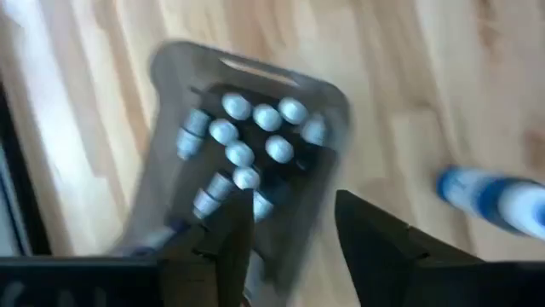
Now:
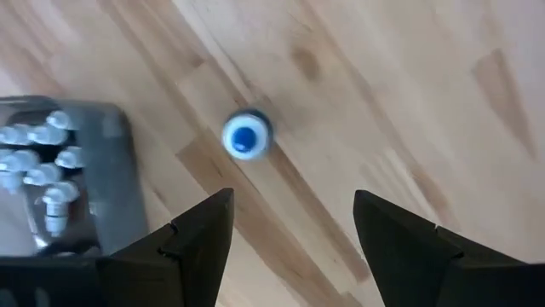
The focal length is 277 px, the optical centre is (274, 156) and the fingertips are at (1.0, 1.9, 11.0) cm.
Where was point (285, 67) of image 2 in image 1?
[513, 147]
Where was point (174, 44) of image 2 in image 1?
[407, 78]
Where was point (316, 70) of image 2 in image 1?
[542, 160]
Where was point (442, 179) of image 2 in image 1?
out of view
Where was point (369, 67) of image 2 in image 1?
out of view
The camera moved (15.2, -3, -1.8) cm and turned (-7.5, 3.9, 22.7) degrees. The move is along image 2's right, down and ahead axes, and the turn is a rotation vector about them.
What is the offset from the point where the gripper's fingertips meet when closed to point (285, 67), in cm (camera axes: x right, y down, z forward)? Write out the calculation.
In image 1: (513, 147)
Lens distortion: small
Corrected for the turn = (513, 147) rotated by (7.5, -3.9, -22.7) degrees = (461, 26)
Shift in x = 461 - 285 = 176 px
Pixels from centre = 461 - 274 = 187 px
Depth = (focal length * move right - pixels from centre * move ahead) / shift = (277 * 15.2 - 187 * (-1.8)) / 176 = (4210.4 - (-336.6)) / 176 = 4547 / 176 = 25.8 cm
Right of the camera = (x - centre x) * depth / focal length = (285 - 274) * 25.8 / 277 = 1.0 cm
Down from the camera = (y - centre y) * depth / focal length = (67 - 156) * 25.8 / 277 = -8.3 cm
From the fingertips = (right, down, depth) - fingertips = (1.0, -8.3, 25.8) - (1.0, 1.9, 11.0) = (0.0, -10.2, 14.8) cm
Would the fingertips close on that exact spot? no
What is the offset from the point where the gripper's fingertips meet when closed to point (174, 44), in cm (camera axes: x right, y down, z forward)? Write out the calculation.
In image 1: (407, 78)
Lens distortion: small
Corrected for the turn = (407, 78) rotated by (7.5, -3.9, -22.7) degrees = (344, -3)
Shift in x = 344 - 174 = 170 px
Pixels from centre = 344 - 274 = 70 px
Depth = (focal length * move right - pixels from centre * move ahead) / shift = (277 * 15.2 - 70 * (-1.8)) / 170 = (4210.4 - (-126)) / 170 = 4336.4 / 170 = 25.5 cm
Right of the camera ≈ -9.4 cm
Down from the camera ≈ -10.4 cm
From the fingertips = (right, down, depth) - fingertips = (-9.4, -10.4, 25.5) - (1.0, 1.9, 11.0) = (-10.4, -12.3, 14.5) cm
Would the fingertips close on that exact spot? no
